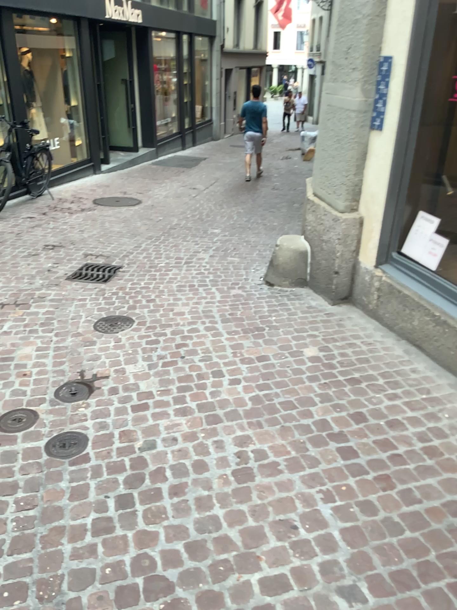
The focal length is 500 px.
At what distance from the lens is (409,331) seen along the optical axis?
10.7ft

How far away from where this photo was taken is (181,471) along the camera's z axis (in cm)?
226

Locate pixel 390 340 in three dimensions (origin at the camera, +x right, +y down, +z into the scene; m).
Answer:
(1.09, 0.28, 3.36)

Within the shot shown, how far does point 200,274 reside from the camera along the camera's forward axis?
4.68 m

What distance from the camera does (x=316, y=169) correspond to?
13.3 feet

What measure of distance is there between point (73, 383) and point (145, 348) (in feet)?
1.84

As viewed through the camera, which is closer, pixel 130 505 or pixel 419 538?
pixel 419 538

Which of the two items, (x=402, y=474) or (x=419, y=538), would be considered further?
(x=402, y=474)

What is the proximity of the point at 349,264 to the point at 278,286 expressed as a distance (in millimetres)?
711

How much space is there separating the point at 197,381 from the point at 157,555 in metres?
1.20

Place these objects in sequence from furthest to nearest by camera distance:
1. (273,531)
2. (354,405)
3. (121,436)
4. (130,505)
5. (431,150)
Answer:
(431,150), (354,405), (121,436), (130,505), (273,531)

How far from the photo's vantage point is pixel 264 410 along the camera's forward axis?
2.69 m

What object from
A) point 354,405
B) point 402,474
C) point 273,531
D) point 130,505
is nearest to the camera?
point 273,531

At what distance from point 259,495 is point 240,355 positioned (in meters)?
1.21

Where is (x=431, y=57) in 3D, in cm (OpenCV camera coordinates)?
(126, -149, 311)

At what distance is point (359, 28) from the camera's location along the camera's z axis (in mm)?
3260

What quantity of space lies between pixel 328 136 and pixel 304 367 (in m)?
1.84

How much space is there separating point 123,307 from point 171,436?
1694 millimetres

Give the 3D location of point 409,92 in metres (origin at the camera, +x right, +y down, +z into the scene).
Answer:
(1.13, -1.27, 3.13)

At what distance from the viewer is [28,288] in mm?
4355

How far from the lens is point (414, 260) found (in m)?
3.36

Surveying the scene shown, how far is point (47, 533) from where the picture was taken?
6.38ft

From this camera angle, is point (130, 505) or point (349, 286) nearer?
point (130, 505)
